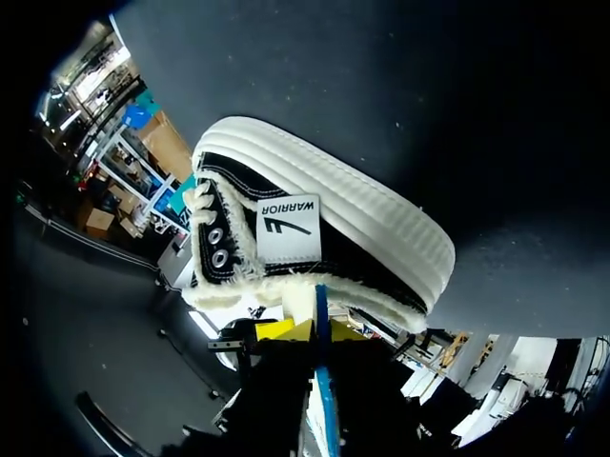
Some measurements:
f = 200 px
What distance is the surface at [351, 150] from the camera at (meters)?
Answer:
0.096 meters
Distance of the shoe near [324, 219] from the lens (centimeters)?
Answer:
10.1 centimeters
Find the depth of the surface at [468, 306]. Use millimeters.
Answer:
130 millimeters
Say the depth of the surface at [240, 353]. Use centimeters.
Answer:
19.0 centimeters
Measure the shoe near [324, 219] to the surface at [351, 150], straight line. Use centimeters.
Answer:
3.9 centimeters
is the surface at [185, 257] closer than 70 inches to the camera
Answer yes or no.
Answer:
No
